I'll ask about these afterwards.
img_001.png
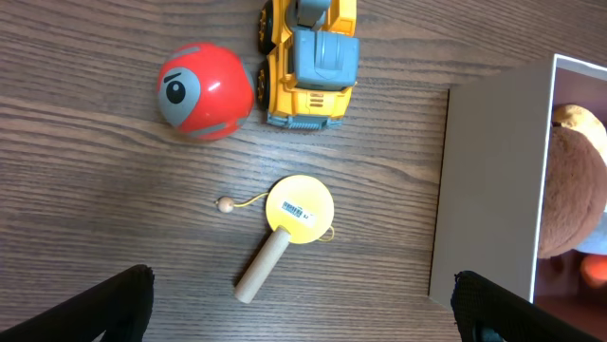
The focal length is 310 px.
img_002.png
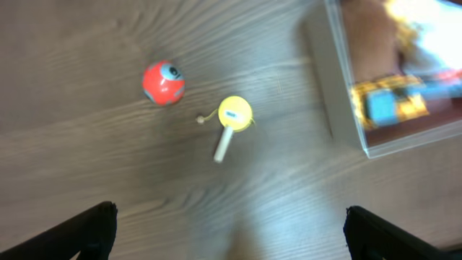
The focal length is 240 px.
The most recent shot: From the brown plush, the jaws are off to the left as seen in the photo.
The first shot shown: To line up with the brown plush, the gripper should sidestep right.
